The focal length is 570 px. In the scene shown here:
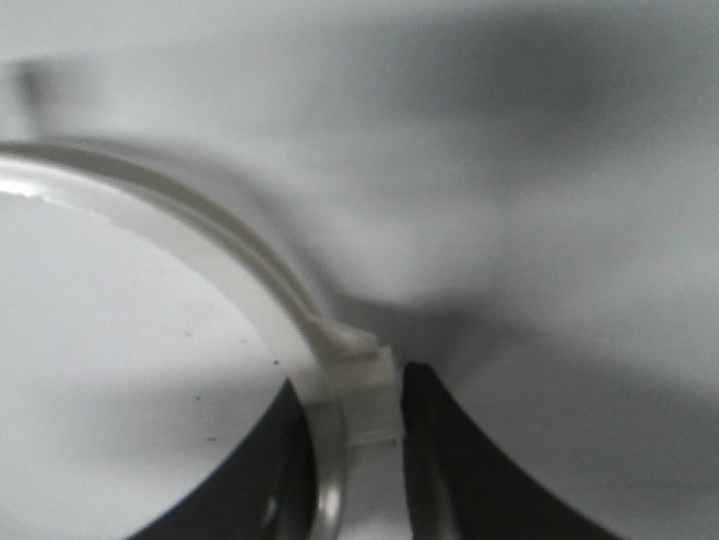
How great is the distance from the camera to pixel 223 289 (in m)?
0.10

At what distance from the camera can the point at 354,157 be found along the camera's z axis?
0.12m

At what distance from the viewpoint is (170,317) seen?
0.397 ft

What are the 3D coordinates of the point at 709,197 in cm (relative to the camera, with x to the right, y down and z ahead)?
(7.0, -1.4, 11.4)

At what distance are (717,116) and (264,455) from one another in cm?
10.4

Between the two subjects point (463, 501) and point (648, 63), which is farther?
point (648, 63)

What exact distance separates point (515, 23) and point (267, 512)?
3.73 inches

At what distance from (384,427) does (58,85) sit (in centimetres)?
9.4

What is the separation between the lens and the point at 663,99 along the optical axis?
0.361 feet

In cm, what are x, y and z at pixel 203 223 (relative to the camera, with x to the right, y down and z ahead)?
(-2.8, -0.8, 10.3)

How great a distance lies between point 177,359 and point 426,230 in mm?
61

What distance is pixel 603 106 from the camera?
0.11m

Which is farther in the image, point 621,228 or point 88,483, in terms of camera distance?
point 88,483

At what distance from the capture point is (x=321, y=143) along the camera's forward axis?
4.53 inches

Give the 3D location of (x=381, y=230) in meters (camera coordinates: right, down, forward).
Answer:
(0.005, -0.008, 0.119)

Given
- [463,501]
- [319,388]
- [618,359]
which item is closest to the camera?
[463,501]

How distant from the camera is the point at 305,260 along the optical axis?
12.1 centimetres

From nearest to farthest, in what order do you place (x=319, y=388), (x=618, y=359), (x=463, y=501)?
(x=463, y=501) < (x=319, y=388) < (x=618, y=359)

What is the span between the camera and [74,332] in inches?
4.89

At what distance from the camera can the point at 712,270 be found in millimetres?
117

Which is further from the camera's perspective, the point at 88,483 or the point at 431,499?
the point at 88,483

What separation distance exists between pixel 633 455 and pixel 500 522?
0.08 metres

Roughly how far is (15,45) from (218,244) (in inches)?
2.45
